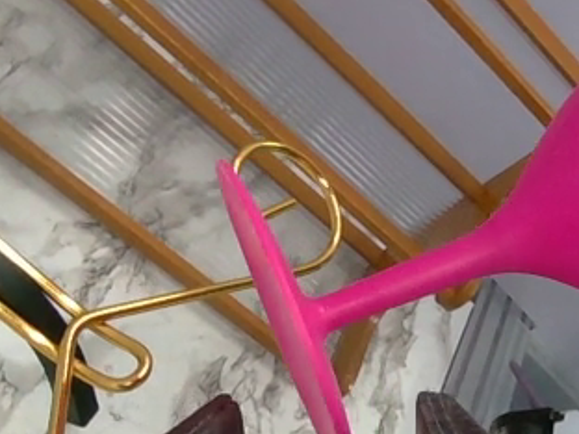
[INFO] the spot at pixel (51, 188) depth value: 58.2 centimeters.
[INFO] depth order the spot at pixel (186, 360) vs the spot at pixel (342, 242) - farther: The spot at pixel (342, 242).
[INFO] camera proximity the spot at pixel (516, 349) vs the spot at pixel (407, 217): The spot at pixel (407, 217).
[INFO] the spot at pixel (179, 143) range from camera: 68.4 centimeters.
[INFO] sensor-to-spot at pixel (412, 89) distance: 61.1 centimeters.
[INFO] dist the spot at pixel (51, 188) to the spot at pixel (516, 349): 54.5 centimeters.
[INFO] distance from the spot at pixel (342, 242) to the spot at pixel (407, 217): 7.8 centimeters.
